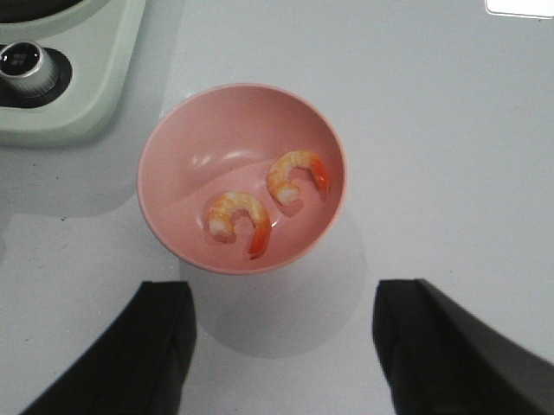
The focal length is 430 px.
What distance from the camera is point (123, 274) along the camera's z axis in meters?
0.311

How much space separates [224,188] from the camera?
32.5 cm

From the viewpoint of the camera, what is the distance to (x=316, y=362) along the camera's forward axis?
0.941 feet

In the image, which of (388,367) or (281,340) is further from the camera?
(281,340)

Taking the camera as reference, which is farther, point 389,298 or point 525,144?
point 525,144

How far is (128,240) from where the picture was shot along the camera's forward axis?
321 mm

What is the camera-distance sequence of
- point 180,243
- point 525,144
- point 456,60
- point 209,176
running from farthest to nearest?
point 456,60 > point 525,144 > point 209,176 > point 180,243

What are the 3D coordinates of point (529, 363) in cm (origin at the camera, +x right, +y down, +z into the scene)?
(4.6, 3.0, 7.7)

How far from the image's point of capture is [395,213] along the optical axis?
1.068ft

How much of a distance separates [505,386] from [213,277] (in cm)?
25.5

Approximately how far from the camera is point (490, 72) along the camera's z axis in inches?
14.74

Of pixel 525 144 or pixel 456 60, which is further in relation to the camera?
pixel 456 60

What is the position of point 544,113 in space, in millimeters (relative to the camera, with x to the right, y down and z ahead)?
(225, -70, 358)

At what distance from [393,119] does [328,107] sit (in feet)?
0.180

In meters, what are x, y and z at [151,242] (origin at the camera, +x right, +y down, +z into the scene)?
(-0.092, 0.034, 0.320)

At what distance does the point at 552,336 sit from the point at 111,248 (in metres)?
0.317

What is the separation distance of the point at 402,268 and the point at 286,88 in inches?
7.01

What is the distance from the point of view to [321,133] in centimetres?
29.6

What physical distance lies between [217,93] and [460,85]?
0.698ft

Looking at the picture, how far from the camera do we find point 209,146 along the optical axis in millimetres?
319

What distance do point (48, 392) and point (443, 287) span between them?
28.0cm

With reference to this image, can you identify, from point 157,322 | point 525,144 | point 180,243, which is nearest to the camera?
point 157,322

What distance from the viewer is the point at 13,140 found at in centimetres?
30.4
